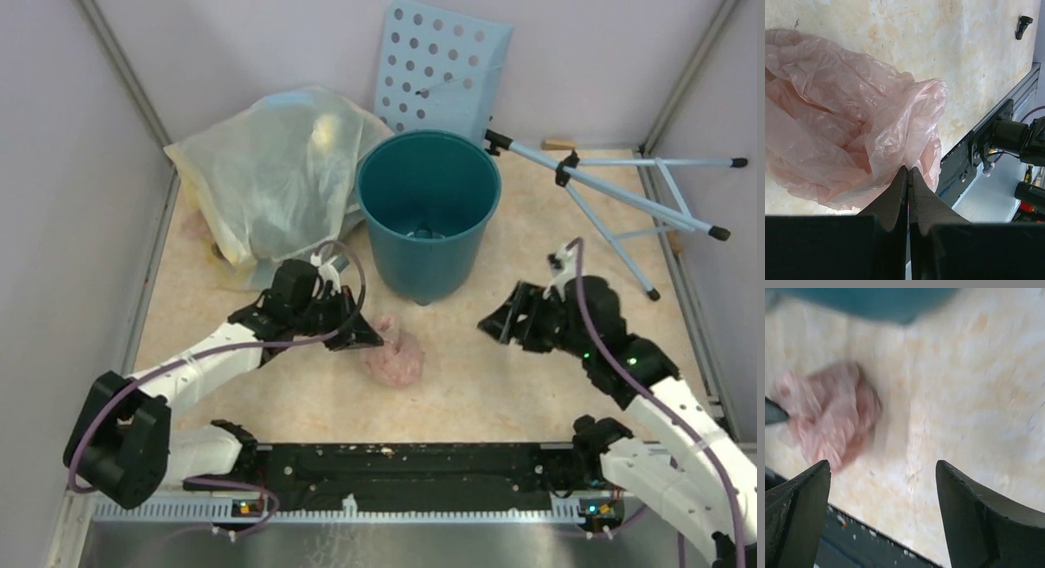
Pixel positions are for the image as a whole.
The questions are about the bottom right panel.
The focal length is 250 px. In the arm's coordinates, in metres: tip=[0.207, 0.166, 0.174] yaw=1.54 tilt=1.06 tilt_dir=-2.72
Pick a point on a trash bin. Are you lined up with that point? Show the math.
Trash bin: pixel (875, 299)
Going straight down, the gripper lands at: (972, 452)
Gap right in the picture ≈ -0.052 m
Gap up in the picture ≈ 0.140 m
Picture right, in the arm's axes = (cos(yaw), sin(yaw)) = (cos(1.54), sin(1.54)) = (0.031, 1.000)
Picture up, in the arm's axes = (-sin(yaw), cos(yaw)) = (-1.000, 0.031)
Move = gap right × picture right + gap up × picture up = -0.052 × (0.031, 1.000) + 0.140 × (-1.000, 0.031) = (-0.142, -0.048) m
Target = tip + move = (0.207, 0.166) + (-0.142, -0.048) = (0.065, 0.118) m
Distance to move = √((-0.142)² + (-0.048)²) = 0.150 m
Lined up (within 0.02 m)? 0.150 ≥ 0.02, so no
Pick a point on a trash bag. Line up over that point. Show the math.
Trash bag: pixel (828, 413)
Going straight down, the gripper lands at: (972, 452)
Gap right in the picture ≈ -0.139 m
Gap up in the picture ≈ 0.044 m
Picture right, in the arm's axes = (cos(yaw), sin(yaw)) = (cos(1.54), sin(1.54)) = (0.031, 1.000)
Picture up, in the arm's axes = (-sin(yaw), cos(yaw)) = (-1.000, 0.031)
Move = gap right × picture right + gap up × picture up = -0.139 × (0.031, 1.000) + 0.044 × (-1.000, 0.031) = (-0.048, -0.138) m
Target = tip + move = (0.207, 0.166) + (-0.048, -0.138) = (0.159, 0.028) m
Distance to move = √((-0.048)² + (-0.138)²) = 0.146 m
Lined up before the move (within 0.02 m)? 0.146 ≥ 0.02, so no
